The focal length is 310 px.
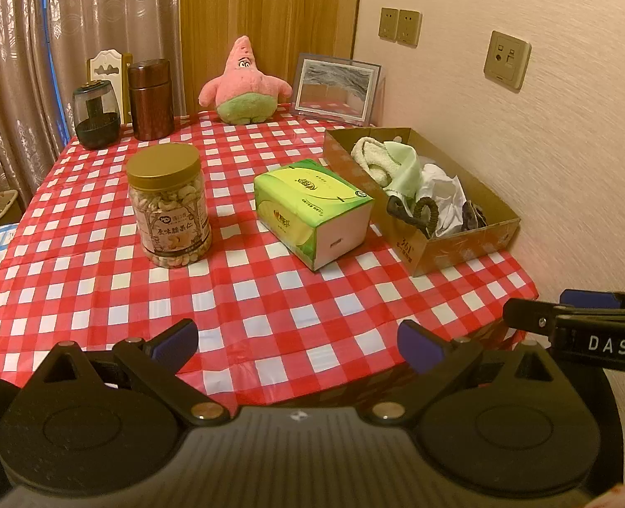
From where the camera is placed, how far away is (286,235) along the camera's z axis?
393 millimetres

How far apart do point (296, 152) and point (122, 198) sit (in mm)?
359

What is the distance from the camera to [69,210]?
0.433 m

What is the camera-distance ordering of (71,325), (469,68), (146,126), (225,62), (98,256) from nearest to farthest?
(71,325) < (98,256) < (469,68) < (146,126) < (225,62)

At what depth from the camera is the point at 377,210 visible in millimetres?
447

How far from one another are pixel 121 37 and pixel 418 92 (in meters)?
1.497

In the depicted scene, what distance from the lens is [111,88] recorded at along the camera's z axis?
1.835 ft

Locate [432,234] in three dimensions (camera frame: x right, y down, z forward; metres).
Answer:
(0.171, -0.027, 0.419)

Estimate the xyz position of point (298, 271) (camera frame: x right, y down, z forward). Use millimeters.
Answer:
(-18, 22, 386)

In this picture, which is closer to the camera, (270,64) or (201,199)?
(201,199)

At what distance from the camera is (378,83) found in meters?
0.677

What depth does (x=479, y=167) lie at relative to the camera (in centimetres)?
48.5

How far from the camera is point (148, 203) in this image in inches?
12.28

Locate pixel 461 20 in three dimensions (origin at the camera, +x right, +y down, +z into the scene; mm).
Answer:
(283, -426, 400)

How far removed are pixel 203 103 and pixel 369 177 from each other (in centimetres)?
47.9

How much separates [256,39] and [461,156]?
609 millimetres

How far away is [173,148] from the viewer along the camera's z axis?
340 millimetres

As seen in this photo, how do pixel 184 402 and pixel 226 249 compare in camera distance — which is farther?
pixel 226 249

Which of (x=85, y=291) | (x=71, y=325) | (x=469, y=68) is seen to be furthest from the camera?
(x=469, y=68)

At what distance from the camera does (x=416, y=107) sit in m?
0.609

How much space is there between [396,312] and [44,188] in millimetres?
710

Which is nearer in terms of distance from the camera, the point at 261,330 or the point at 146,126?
the point at 261,330
